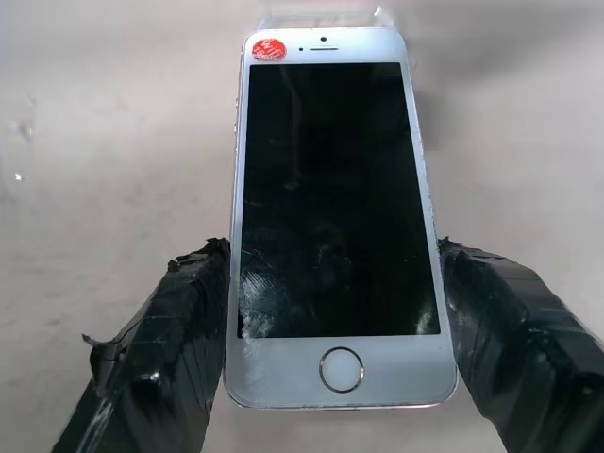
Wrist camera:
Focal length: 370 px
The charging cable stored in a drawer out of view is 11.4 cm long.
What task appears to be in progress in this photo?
Grasping or handling an object
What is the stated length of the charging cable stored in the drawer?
The charging cable is stated to be 11.4 cm long.
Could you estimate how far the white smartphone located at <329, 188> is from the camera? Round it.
0.11 m
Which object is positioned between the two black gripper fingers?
A white smartphone is positioned between the two black gripper fingers.
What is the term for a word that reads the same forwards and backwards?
A word that reads the same forwards and backwards is called a palindrome.
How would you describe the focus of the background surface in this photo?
Soft and somewhat blurry
